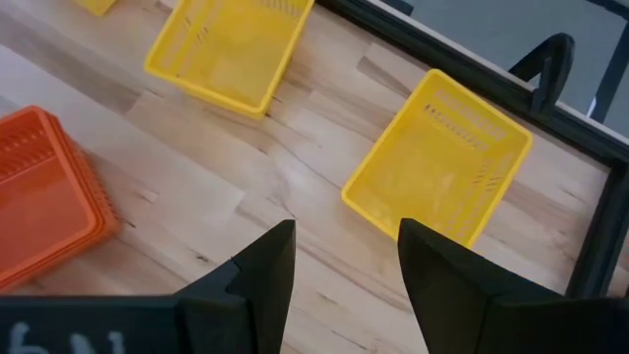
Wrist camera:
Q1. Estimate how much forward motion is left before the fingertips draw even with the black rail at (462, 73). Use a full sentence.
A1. Along where the gripper points, the separation between its tips and the black rail at (462, 73) is 27.6 centimetres.

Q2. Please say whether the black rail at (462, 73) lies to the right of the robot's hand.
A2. yes

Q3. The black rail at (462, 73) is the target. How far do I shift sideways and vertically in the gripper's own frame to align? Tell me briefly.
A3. Shift 15.1 centimetres right and 4.2 centimetres up.

